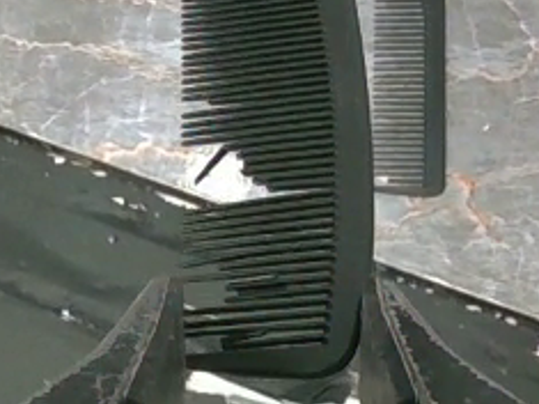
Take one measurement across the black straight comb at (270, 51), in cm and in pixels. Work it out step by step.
True size ≈ 3.3 cm
Edge pixels: (183, 53), (362, 50)
Size in pixels = sqrt((362 - 183)^2 + (53 - 50)^2) = 179 px
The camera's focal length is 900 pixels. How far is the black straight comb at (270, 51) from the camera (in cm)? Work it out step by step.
Depth = focal length * true size / size in pixels = 900 * 3.3 / 179 = 16.6 cm
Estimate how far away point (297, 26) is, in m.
0.162
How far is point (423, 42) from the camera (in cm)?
35.8
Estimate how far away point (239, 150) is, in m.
0.161
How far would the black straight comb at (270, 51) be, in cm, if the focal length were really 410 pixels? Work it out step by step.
Depth = focal length * true size / size in pixels = 410 * 3.3 / 179 = 7.6 cm
